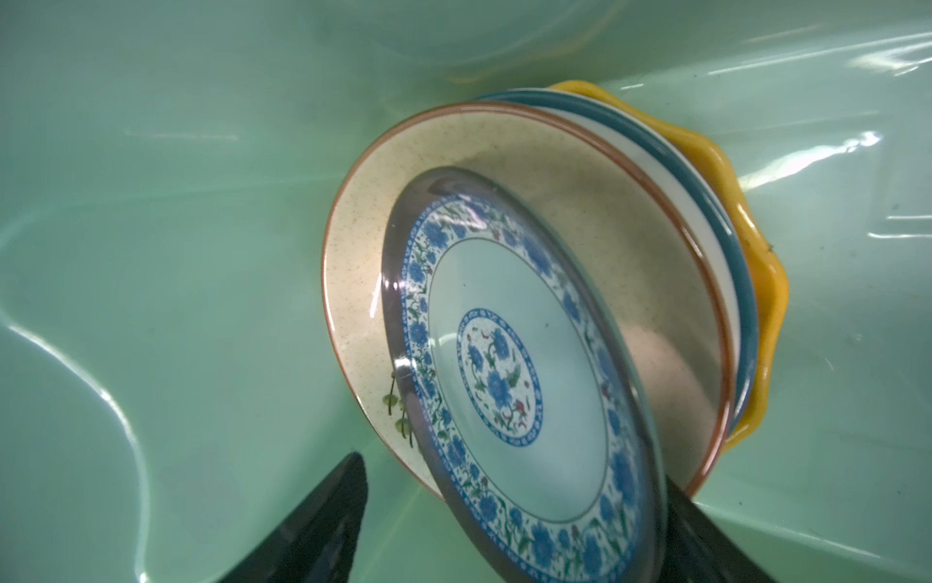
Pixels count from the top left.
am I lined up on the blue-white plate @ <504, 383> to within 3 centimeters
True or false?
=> True.
